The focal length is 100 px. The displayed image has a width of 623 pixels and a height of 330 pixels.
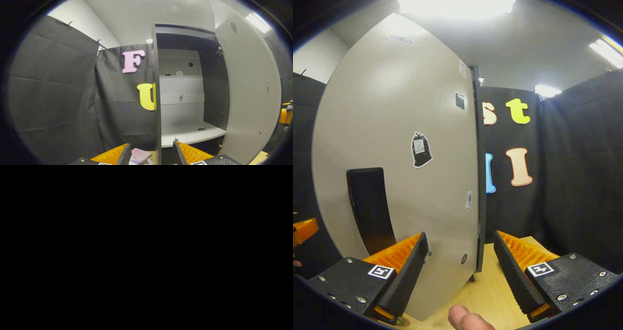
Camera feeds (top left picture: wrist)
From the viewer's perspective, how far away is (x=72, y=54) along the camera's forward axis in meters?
0.838

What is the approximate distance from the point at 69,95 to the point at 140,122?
859 mm

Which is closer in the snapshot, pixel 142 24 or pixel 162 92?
pixel 162 92

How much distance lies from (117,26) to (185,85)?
8.901ft

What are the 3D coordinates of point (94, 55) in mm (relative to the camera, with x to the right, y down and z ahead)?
(-780, -488, 1274)

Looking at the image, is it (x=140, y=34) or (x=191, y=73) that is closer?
(x=191, y=73)

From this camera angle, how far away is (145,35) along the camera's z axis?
2791 mm

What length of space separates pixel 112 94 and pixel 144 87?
0.402 meters

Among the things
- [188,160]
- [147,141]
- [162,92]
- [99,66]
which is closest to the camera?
[188,160]

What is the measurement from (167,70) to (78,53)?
1.081 m

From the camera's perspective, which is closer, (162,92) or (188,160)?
(188,160)

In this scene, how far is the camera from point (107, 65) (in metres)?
1.234

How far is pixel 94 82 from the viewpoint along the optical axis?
115.3cm

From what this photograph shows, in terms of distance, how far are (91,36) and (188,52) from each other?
6.655 feet

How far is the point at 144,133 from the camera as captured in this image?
97.1 centimetres

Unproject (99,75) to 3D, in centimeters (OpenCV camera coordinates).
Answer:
(-60.2, -11.9, 115.4)

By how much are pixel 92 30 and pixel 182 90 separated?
2331 mm

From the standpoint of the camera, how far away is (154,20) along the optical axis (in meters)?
2.117

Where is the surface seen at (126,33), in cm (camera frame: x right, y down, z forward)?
(-65.4, -177.8, 268.5)

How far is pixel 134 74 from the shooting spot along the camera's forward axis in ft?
3.887

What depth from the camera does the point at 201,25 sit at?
193.5 centimetres

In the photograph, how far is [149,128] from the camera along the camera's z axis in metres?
0.983

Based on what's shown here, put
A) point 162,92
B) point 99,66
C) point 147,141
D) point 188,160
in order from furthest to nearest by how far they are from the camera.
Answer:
point 99,66, point 147,141, point 162,92, point 188,160
